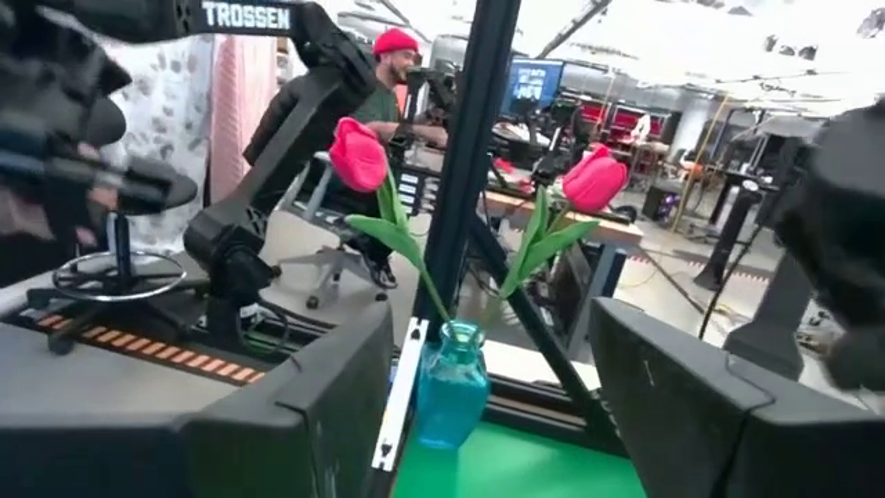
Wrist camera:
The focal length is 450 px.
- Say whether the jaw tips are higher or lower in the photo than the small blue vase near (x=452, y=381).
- Higher
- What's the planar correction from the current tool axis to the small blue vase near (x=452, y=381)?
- Right: 0.1 cm, down: 22.3 cm
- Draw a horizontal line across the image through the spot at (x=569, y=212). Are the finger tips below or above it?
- Below
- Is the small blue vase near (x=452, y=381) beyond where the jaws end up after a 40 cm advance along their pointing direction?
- No
